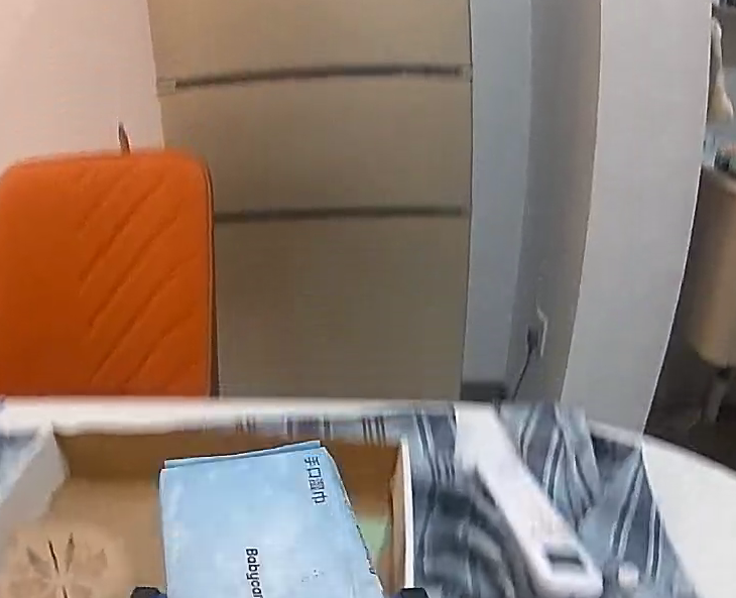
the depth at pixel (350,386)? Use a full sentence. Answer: Pixel (350,386) appears at a camera distance of 1203 millimeters.
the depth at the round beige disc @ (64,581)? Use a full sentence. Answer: The round beige disc @ (64,581) appears at a camera distance of 260 millimeters.
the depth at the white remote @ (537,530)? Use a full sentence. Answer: The white remote @ (537,530) appears at a camera distance of 324 millimeters.
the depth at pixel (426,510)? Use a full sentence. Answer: Pixel (426,510) appears at a camera distance of 364 millimeters.
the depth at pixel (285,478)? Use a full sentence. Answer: Pixel (285,478) appears at a camera distance of 139 millimeters.
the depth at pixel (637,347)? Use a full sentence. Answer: Pixel (637,347) appears at a camera distance of 1256 millimeters.
